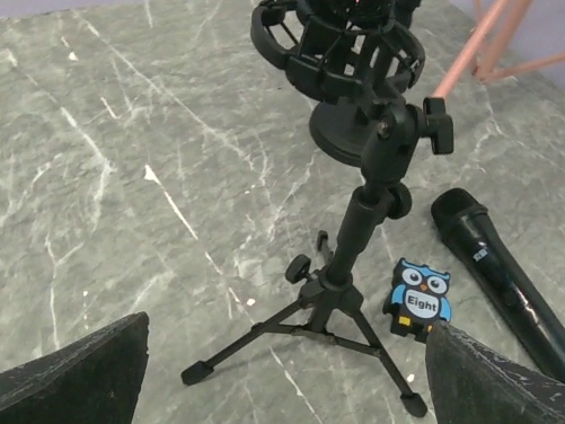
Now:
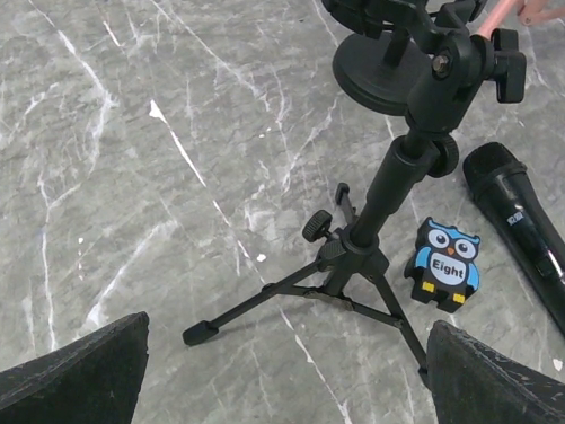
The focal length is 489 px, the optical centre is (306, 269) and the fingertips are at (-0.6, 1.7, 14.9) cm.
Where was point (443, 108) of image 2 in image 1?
[390, 162]
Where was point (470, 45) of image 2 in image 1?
[405, 111]
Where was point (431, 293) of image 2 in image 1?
[407, 327]
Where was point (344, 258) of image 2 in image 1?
[323, 296]
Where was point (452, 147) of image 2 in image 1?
[405, 193]
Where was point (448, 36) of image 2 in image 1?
[387, 105]
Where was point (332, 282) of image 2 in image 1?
[315, 319]
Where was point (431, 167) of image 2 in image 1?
[388, 211]
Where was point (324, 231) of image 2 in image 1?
[304, 273]
